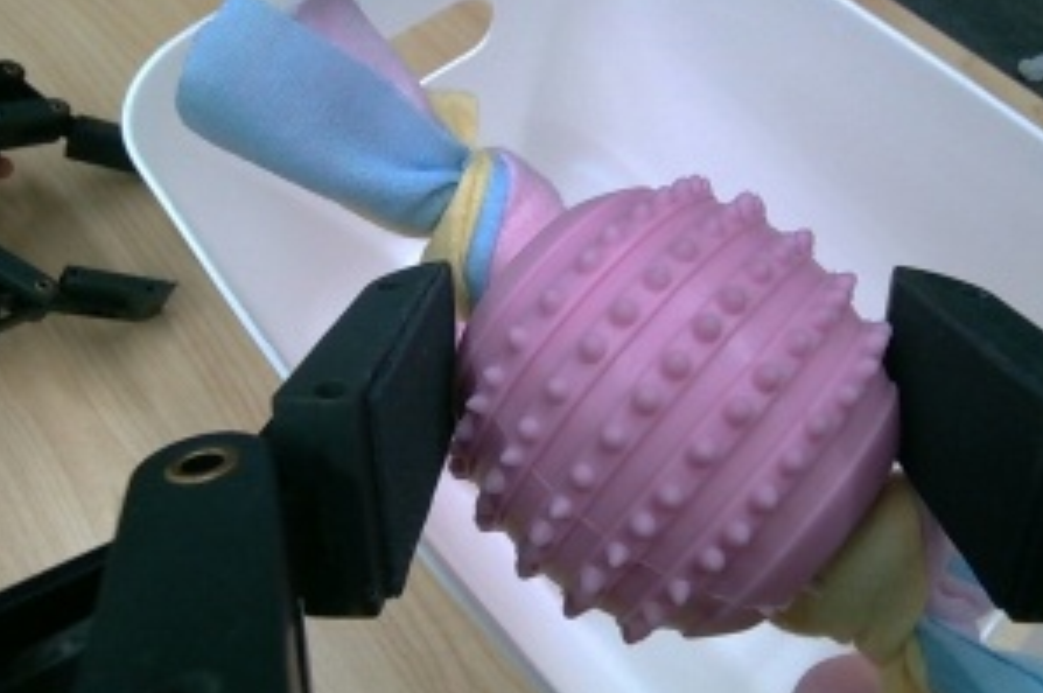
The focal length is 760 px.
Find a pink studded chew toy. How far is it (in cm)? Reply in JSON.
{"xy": [673, 449], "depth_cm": 8.2}
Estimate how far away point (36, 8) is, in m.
0.417
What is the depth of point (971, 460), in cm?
7.9
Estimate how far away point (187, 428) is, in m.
0.306
